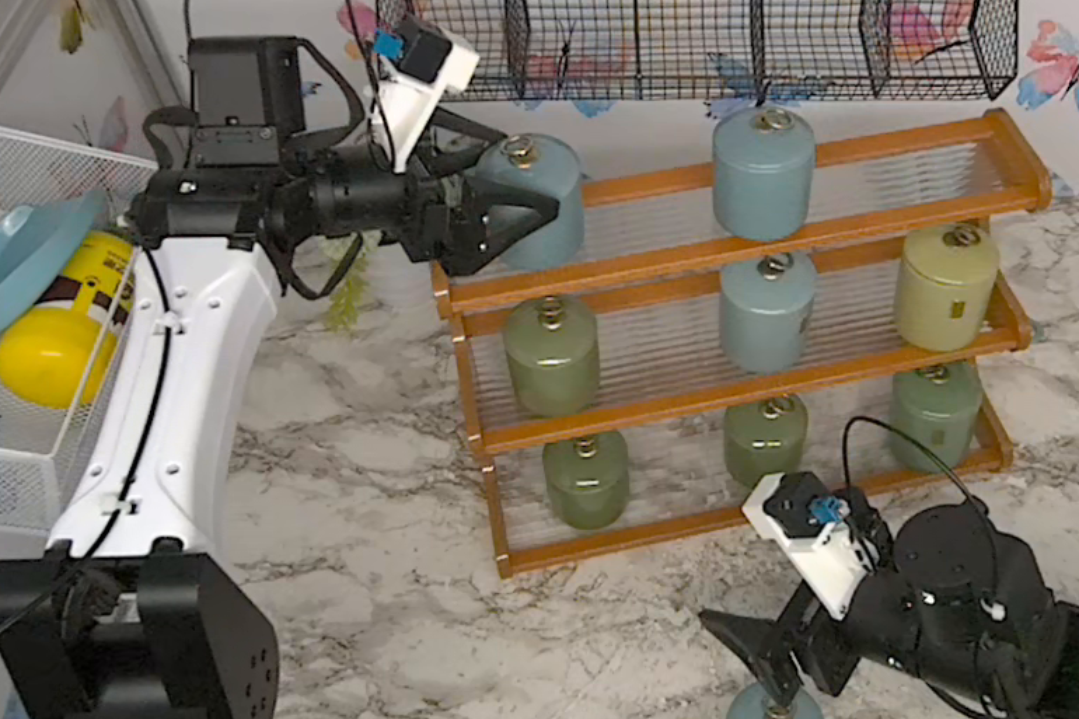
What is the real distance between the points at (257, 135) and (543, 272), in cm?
23.8
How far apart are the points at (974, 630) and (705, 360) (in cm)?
40.1
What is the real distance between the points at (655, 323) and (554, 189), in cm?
22.5
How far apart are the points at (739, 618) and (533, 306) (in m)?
0.304
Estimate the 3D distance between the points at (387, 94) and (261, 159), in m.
0.090
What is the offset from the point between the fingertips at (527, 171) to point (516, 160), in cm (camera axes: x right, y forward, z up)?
-0.7, -0.5, 0.7
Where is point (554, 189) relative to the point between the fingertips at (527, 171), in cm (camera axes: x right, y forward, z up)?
2.0, -0.8, -1.4
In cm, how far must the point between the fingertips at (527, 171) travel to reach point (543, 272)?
8.0
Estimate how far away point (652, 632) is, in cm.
92.2
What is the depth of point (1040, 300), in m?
1.165
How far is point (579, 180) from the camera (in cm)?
75.2
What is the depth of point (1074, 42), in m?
1.099
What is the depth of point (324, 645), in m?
0.911
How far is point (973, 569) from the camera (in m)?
0.553
